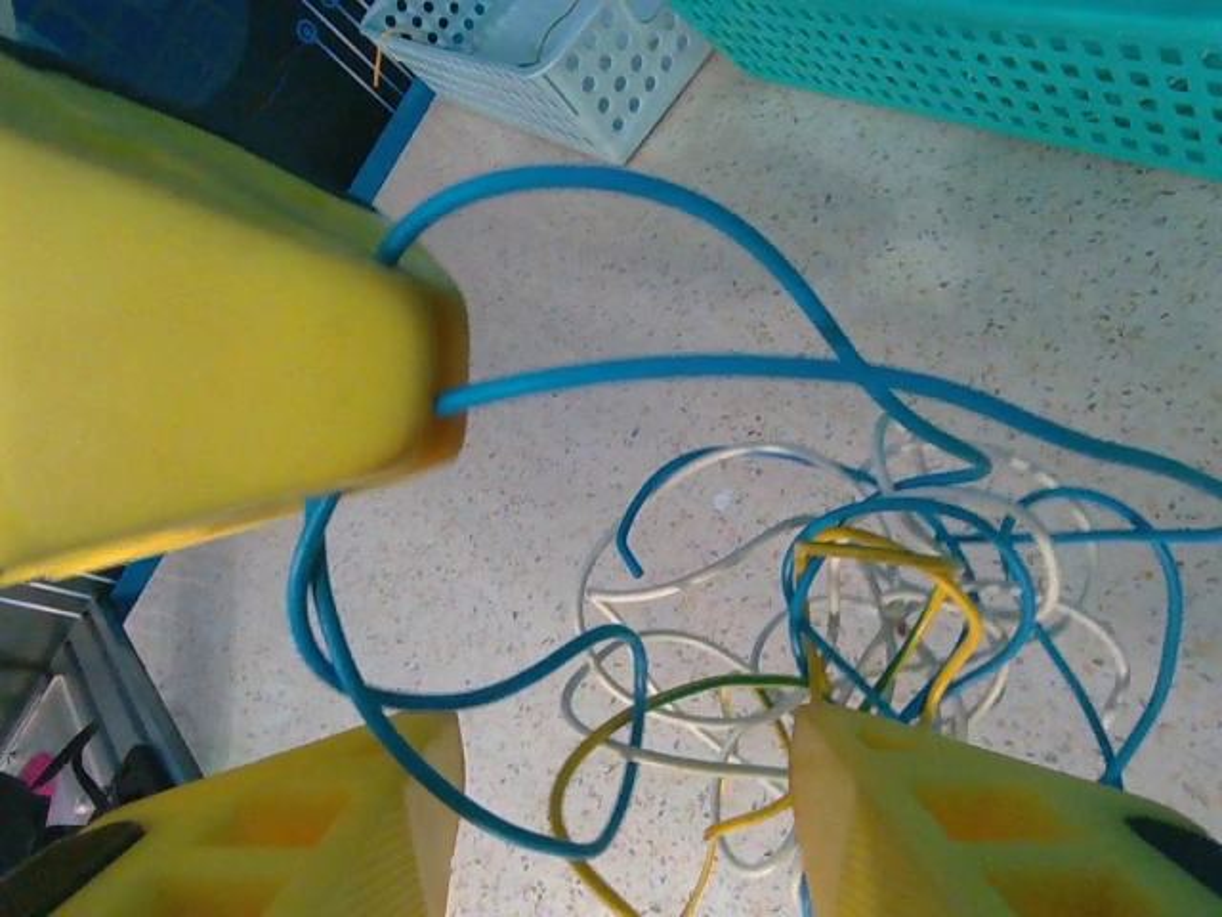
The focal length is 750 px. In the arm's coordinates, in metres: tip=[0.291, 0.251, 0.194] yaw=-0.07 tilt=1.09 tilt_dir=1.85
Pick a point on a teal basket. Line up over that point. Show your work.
Teal basket: at (1117, 77)
Going straight down, the gripper lands at: (954, 831)
Offset right in the picture ≈ 0.105 m
Offset up in the picture ≈ 0.194 m
Picture right, in the arm's axes = (cos(yaw), sin(yaw)) = (cos(-0.07), sin(-0.07)) = (0.998, -0.070)
Picture up, in the arm's axes = (-sin(yaw), cos(yaw)) = (0.070, 0.998)
Move = offset right × picture right + offset up × picture up = 0.105 × (0.998, -0.070) + 0.194 × (0.070, 0.998) = (0.118, 0.186) m
Goal = tip + move = (0.291, 0.251) + (0.118, 0.186) = (0.409, 0.437) m
Length of the move = √(0.118² + 0.186²) = 0.220 m
Lined up to begin with (within 0.02 m)? 0.220 ≥ 0.02, so no
